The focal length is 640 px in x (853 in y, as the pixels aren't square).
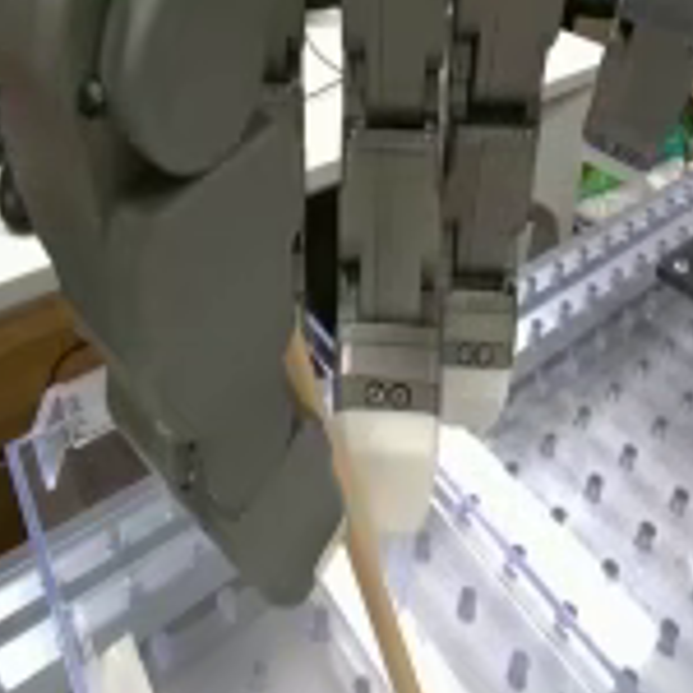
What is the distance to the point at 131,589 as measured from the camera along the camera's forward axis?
23.1 cm

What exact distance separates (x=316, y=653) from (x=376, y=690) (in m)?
0.024

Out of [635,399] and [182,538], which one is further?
[635,399]

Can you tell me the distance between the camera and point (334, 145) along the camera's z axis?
0.647 metres

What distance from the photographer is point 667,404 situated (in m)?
0.310

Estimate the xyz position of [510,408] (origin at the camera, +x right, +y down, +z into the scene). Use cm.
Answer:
(8.0, 2.2, 30.9)

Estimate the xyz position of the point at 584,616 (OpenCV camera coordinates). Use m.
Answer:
(0.088, 0.075, 0.238)

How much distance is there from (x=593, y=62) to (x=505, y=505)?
72.4 cm

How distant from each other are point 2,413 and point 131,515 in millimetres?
1422

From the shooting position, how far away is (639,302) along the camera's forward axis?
368 millimetres

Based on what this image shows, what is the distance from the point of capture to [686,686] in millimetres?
221

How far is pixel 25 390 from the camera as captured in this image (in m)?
1.518

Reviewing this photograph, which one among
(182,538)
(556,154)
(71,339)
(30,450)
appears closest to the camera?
(30,450)

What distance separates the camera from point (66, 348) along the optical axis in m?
1.622

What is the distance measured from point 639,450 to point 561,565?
0.225ft

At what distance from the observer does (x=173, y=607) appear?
9.17 inches

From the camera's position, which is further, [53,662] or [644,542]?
[644,542]

